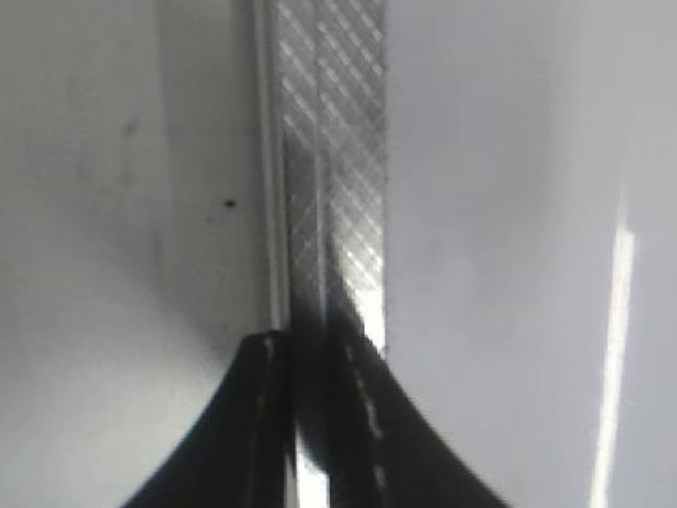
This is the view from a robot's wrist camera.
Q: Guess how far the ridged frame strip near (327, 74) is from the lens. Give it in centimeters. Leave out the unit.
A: 9.9
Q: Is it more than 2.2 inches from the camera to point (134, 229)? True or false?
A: true
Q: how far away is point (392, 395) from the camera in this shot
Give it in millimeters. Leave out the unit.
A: 99
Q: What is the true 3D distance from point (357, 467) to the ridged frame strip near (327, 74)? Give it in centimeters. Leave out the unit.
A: 4.8
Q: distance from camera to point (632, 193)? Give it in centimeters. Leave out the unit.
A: 12.7
